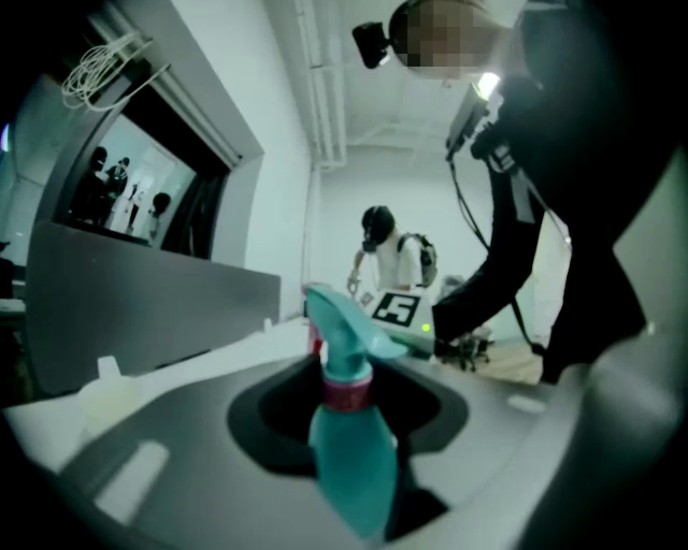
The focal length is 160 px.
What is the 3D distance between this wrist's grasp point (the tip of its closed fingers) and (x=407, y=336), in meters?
0.076

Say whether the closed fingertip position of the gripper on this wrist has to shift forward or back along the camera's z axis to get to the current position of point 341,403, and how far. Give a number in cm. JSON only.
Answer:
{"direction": "back", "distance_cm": 2.3}

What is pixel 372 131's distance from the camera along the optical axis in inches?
75.70

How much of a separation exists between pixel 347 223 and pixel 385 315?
2.139 metres

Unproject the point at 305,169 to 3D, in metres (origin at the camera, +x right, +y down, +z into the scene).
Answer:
(-0.456, -1.255, 1.672)

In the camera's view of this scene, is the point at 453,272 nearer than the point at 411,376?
No

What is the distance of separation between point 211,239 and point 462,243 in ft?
9.474

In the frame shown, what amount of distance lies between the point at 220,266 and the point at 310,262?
149.6 centimetres

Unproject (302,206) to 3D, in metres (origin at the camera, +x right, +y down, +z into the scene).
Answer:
(-0.463, -0.763, 1.673)

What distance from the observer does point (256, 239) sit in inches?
32.35

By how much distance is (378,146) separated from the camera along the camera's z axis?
2.302 meters

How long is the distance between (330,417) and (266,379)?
0.056 meters

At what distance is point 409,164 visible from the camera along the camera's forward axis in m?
2.102

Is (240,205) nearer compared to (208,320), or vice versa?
(208,320)

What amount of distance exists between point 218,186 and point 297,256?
0.953 meters

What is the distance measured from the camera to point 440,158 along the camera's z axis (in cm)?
224.8

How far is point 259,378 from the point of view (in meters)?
0.065

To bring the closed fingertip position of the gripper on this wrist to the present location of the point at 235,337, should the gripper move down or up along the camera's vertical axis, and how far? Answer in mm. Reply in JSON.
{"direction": "down", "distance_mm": 147}

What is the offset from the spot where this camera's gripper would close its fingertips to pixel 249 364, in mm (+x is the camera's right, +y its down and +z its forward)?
(-235, 160, 217)

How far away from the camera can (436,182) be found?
2.205 meters

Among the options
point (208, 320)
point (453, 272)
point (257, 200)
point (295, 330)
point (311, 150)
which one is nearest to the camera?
point (208, 320)

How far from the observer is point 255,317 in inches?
21.61

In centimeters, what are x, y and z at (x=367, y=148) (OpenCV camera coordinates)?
(37.7, -214.6, 230.3)

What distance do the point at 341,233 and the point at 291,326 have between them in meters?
1.654

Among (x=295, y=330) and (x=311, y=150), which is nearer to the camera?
(x=295, y=330)

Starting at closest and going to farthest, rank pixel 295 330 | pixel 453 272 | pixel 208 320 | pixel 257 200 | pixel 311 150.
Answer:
pixel 208 320
pixel 295 330
pixel 257 200
pixel 311 150
pixel 453 272

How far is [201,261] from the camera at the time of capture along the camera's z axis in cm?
31.8
